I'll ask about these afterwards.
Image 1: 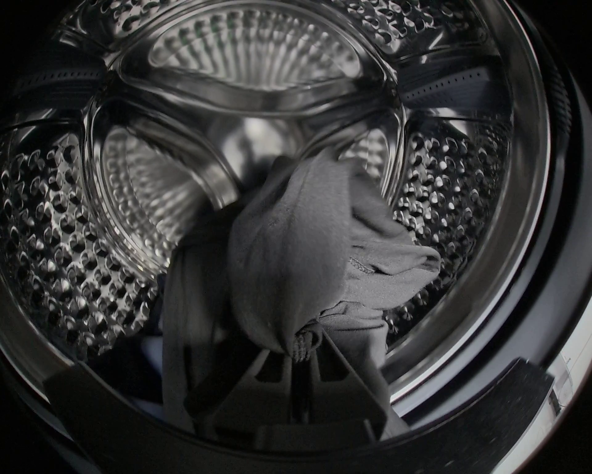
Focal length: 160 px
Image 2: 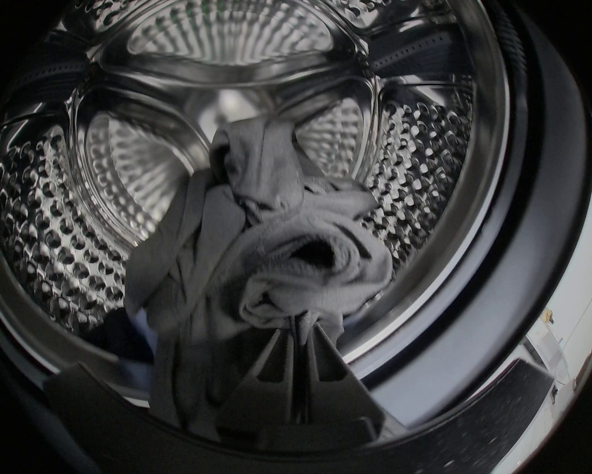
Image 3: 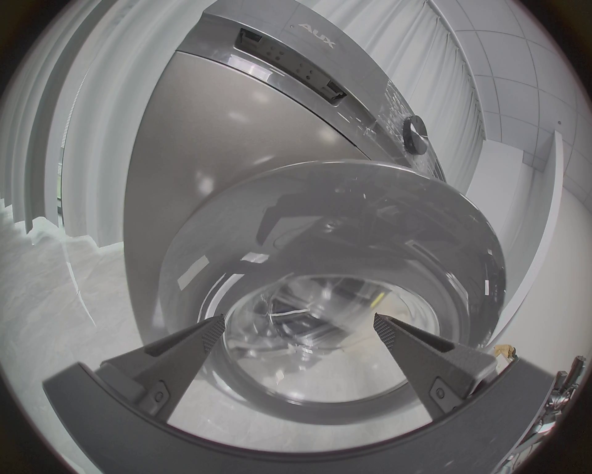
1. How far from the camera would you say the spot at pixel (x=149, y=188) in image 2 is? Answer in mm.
171
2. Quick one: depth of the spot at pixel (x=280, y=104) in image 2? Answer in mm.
162
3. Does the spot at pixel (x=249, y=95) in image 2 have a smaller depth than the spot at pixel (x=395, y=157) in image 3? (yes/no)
yes
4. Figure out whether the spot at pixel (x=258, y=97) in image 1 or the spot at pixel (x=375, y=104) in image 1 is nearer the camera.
spot at pixel (x=258, y=97) in image 1
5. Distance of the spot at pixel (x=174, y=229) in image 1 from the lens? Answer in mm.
196
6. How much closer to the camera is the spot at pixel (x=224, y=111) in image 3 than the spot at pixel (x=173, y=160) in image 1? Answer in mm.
39
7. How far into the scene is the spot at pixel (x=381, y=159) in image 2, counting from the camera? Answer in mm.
246
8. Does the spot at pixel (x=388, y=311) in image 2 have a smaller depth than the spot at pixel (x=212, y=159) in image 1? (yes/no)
yes
